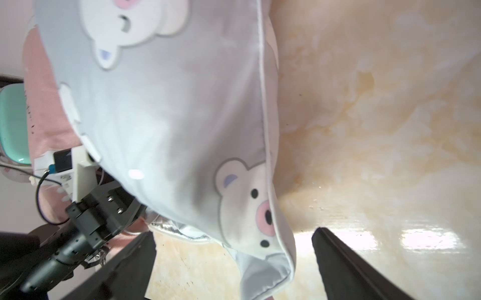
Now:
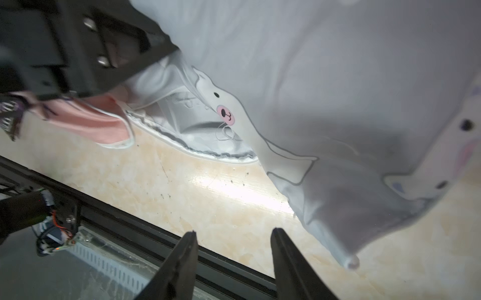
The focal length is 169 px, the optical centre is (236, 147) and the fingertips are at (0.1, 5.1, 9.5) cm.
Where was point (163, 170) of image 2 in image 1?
[182, 260]
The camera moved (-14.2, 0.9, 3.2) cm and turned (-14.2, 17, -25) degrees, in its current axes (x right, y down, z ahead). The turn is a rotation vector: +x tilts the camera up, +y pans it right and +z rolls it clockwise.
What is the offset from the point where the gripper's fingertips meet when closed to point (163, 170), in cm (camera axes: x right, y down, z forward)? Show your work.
In image 1: (182, 260)
Lens distortion: small
With the camera's turn undone = (182, 260) rotated by (14.2, -17, 25) degrees = (91, 178)
Shift in x = 91 - 163 = -72 px
Pixels from centre = 91 - 236 = -145 px
Depth = (focal length * move right - pixels from centre * move ahead) / shift = (169 * (-14.2) - (-145) * 3.2) / (-72) = (-2399.8 - (-464)) / (-72) = -1935.8 / (-72) = 26.9 cm
Right of the camera: about -11.6 cm
Down from the camera: about 3.5 cm
Offset = (right, down, depth) - fingertips = (-11.6, 3.5, 26.9) - (0.1, 5.1, 9.5) = (-11.7, -1.6, 17.4) cm
If I closed now, would that point be between the fingertips? no
